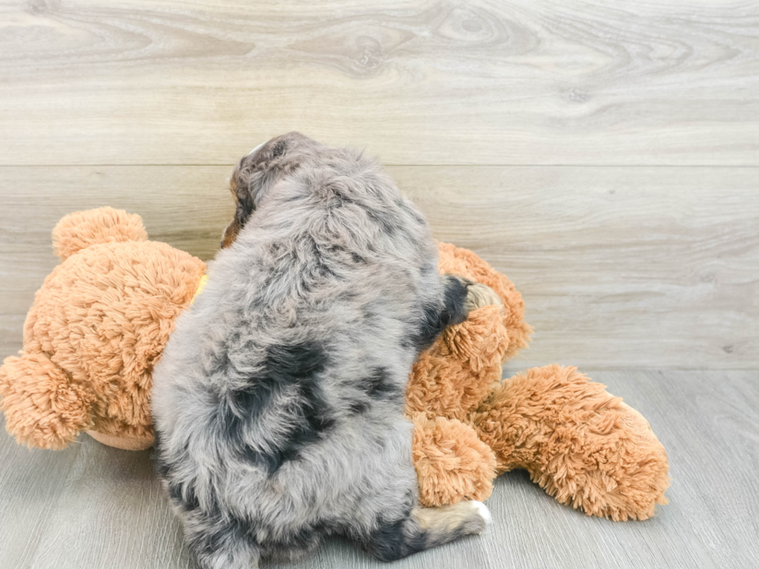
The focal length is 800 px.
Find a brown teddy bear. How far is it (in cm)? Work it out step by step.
Location: (444, 387)
Endpoints: (29, 318), (660, 447)
Apparent size = √((660 − 29)² + (447 − 318)²) = 644 px
True size ≈ 41.0 cm
Depth = focal length × true size / apparent size = 800 × 41.0 / 644 = 50.9 cm
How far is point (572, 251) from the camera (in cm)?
63.0
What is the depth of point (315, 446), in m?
0.44
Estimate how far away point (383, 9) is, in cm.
56.1
